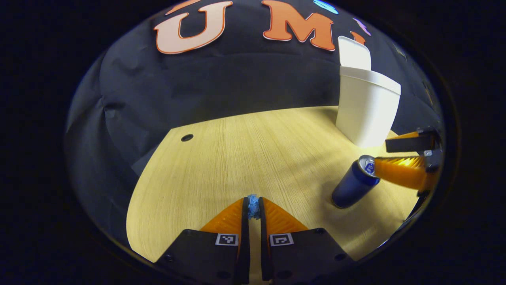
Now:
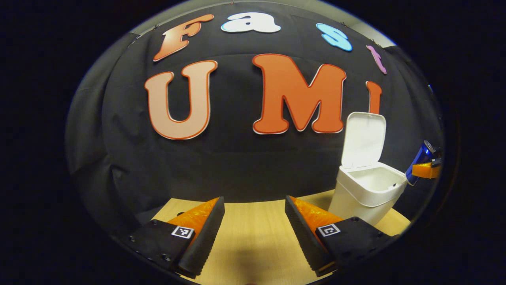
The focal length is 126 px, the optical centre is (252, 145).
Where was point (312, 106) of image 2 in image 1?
[309, 30]
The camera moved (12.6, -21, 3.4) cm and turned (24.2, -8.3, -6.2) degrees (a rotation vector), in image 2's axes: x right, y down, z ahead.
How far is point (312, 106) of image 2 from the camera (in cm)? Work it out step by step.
Match in image 1: (309, 30)
Lens distortion: too large to triangulate
Depth ~ 36.1 cm
